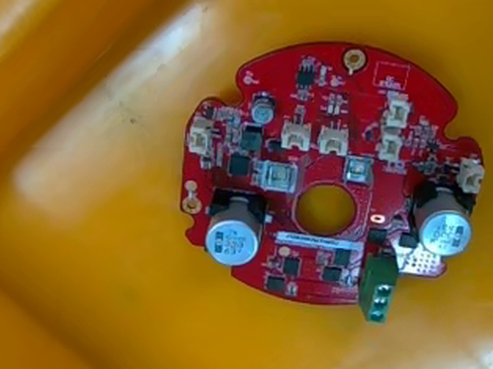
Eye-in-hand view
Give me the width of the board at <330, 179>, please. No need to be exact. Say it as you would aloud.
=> eighty-seven millimetres
